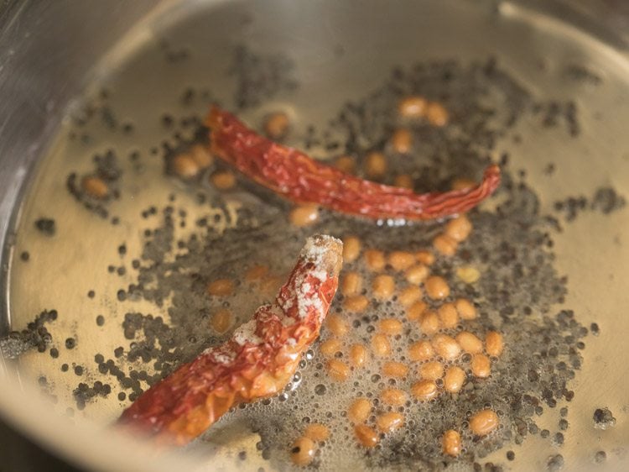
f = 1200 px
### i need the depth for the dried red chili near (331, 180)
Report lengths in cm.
Roughly 24.0 centimetres.

